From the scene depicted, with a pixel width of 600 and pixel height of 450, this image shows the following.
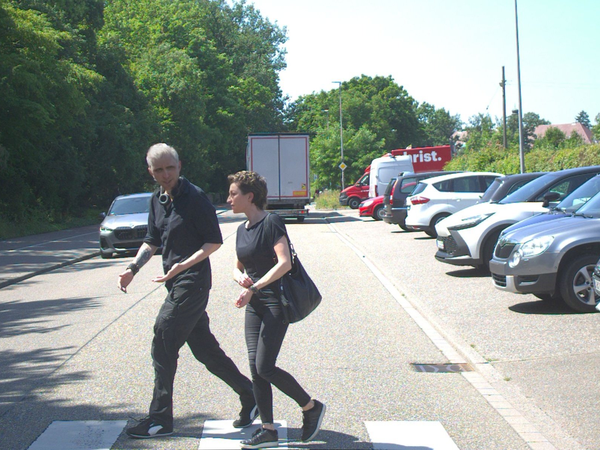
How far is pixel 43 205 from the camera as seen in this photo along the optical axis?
51716 millimetres

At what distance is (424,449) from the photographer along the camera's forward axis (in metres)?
7.69

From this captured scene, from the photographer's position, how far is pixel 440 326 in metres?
14.5

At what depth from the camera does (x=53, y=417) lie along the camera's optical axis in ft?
28.5

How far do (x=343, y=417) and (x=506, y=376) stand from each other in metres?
3.24

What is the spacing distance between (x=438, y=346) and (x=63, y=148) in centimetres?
4593

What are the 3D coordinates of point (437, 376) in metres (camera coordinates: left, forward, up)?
(-1.14, 10.73, -1.26)

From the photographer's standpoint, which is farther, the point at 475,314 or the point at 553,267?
the point at 475,314

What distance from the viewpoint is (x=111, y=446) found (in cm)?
765

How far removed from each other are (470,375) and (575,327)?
2894 millimetres

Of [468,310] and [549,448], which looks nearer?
[549,448]

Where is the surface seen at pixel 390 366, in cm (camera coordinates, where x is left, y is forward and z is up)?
(-80, 1125, -123)

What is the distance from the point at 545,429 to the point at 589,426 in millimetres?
275

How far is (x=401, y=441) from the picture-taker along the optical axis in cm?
793

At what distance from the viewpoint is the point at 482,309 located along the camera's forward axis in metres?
15.6

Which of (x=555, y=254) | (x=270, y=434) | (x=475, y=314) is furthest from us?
(x=475, y=314)

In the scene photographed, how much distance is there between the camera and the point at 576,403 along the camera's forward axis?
9.13 meters

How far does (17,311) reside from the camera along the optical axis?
17.5 metres

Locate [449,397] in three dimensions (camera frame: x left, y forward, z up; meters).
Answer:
(-1.12, 9.65, -1.28)

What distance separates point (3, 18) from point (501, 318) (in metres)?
35.2

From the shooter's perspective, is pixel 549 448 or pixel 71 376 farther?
pixel 71 376

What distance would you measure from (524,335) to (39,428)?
6.13 m

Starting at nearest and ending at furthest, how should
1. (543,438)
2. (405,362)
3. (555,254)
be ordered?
(543,438) → (405,362) → (555,254)
